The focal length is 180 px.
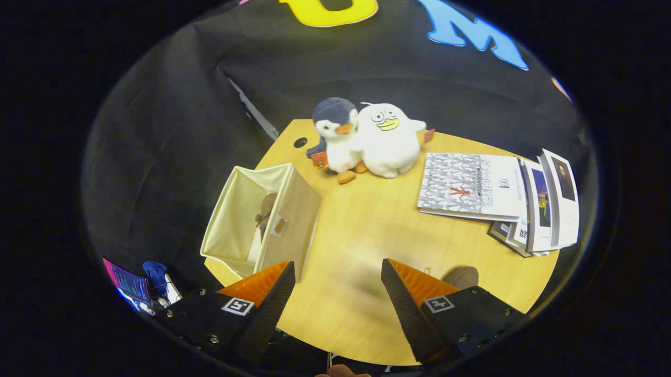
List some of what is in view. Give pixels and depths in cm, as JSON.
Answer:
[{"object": "pale strip", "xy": [252, 110], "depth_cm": 88.0}, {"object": "light wooden table", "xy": [365, 230], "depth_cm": 39.4}]

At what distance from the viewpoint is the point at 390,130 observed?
1.120ft

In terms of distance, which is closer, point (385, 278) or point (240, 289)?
point (240, 289)

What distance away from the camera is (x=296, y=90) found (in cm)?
64.2

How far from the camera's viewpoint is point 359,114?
376 mm

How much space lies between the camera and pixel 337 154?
409 mm

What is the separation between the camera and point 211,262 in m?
0.48

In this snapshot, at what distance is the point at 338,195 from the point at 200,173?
789mm

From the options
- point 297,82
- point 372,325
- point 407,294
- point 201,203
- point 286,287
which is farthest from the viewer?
point 201,203

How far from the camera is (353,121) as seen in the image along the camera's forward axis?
1.139ft

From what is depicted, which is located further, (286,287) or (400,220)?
(400,220)

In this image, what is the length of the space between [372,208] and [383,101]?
433 mm

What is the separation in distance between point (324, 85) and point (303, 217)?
56.1cm

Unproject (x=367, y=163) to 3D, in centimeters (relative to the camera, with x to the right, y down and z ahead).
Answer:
(7.6, -6.8, 41.2)

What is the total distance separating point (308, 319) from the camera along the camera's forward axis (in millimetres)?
312

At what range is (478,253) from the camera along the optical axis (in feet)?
0.88

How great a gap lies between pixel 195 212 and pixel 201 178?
0.22 m

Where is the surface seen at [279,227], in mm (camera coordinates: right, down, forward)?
(-100, 79, 296)
